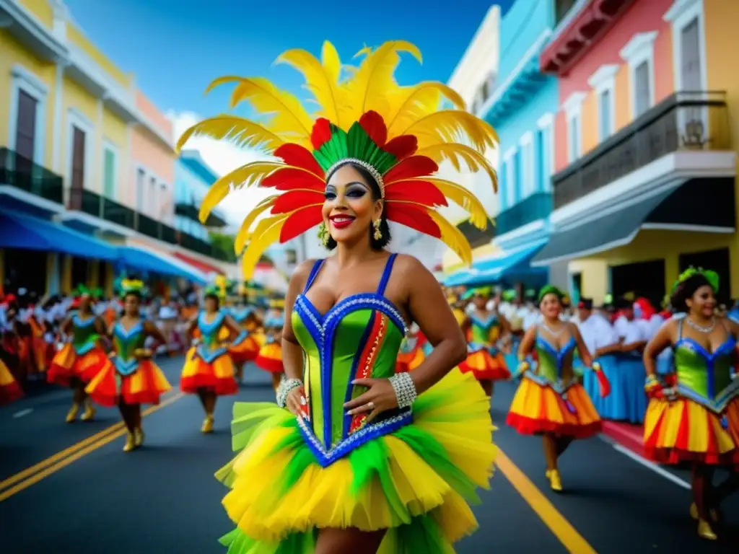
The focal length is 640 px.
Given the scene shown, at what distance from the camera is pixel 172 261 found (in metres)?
29.4

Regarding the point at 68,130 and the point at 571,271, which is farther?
the point at 68,130

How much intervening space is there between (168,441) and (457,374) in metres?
6.21

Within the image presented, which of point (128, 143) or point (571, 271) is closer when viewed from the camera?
point (571, 271)

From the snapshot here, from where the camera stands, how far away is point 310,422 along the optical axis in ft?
9.21

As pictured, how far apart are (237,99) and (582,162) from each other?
1375 cm

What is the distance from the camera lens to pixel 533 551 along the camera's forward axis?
14.4 ft

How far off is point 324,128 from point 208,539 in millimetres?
3207

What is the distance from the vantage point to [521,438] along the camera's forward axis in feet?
27.7

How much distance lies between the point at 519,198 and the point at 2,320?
55.7 feet

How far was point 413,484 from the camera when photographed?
243cm

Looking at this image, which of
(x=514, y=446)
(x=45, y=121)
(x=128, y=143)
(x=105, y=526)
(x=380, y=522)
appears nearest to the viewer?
(x=380, y=522)

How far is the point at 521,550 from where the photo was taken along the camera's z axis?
4.41 meters

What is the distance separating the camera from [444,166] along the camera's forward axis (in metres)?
3.45

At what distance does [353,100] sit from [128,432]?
6052 mm

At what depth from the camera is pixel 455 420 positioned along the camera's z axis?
2.84 metres

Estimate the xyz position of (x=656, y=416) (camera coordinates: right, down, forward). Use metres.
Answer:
(2.32, 1.13, 5.21)

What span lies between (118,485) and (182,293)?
29.9 meters

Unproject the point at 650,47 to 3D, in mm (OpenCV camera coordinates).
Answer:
(5863, -4780, 13422)

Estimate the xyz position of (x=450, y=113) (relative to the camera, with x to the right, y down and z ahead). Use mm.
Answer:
(387, -778, 3064)

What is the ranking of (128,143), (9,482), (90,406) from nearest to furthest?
(9,482) → (90,406) → (128,143)

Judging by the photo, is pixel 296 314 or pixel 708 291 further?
pixel 708 291

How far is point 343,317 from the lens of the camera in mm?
2758
